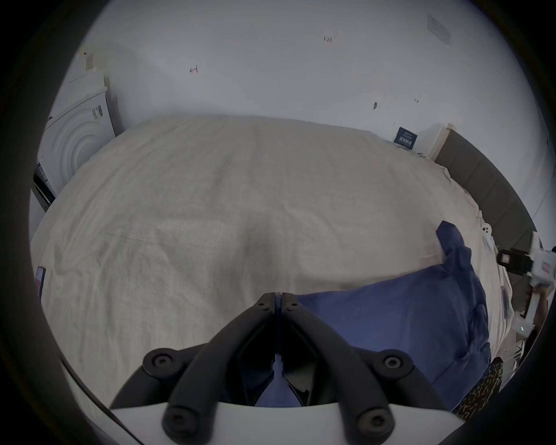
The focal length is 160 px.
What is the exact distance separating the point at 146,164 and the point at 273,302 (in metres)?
0.472

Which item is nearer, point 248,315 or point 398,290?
point 248,315

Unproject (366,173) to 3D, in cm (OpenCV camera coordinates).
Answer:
(25.2, -14.1, 41.3)

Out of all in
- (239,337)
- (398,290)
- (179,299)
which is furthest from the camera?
(398,290)

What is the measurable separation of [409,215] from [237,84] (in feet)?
2.931

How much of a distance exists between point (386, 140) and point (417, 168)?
1.086ft

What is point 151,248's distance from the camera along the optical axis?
0.199 metres

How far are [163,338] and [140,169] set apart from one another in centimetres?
40.5

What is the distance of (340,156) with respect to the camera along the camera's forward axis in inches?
18.00

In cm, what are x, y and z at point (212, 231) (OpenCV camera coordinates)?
(-9.9, 1.3, 23.3)

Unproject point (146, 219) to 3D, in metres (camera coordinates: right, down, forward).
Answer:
(-0.233, -0.007, 0.229)

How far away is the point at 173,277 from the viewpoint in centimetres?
18.2

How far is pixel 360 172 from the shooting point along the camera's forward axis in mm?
408

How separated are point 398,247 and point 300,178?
9.65 inches

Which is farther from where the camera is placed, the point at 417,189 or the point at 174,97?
the point at 174,97

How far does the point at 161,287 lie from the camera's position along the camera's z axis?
0.170m

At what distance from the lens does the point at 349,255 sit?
0.238 m

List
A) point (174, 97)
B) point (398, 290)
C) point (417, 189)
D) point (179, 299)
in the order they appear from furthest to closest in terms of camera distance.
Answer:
point (174, 97)
point (417, 189)
point (398, 290)
point (179, 299)

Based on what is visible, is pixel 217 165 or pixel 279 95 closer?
pixel 217 165

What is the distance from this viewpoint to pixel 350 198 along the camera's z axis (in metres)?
0.326

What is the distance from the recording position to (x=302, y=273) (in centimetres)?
21.2

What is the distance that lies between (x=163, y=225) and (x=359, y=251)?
0.324 meters

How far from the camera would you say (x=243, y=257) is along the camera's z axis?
0.215 meters
